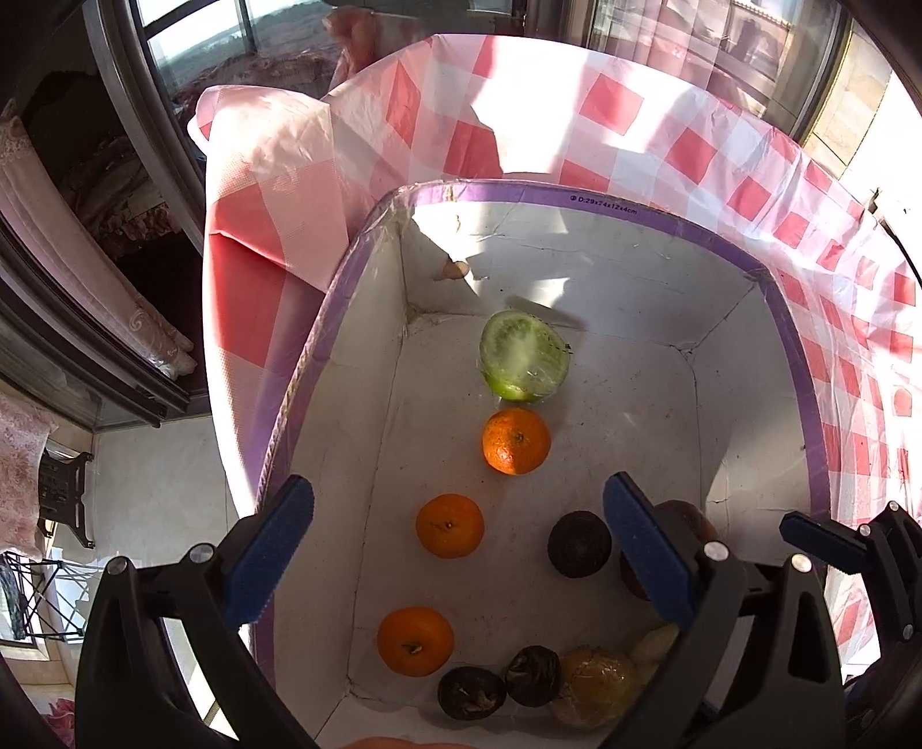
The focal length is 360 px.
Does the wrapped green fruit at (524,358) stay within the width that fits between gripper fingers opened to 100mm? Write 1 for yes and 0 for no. 1
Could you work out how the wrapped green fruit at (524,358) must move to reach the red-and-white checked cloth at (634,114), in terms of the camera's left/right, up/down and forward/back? 139mm right / 258mm up / 35mm forward.
